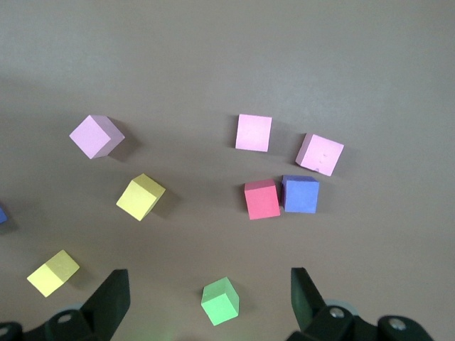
In a horizontally flipped copy of this photo, which side of the pink block at 320,153 would the yellow block at 143,193 be on: left or right?
Right.
If the pink block at 320,153 were exchanged with the yellow block at 143,193, would the pink block at 320,153 have to travel rightward in the camera's view?
No.
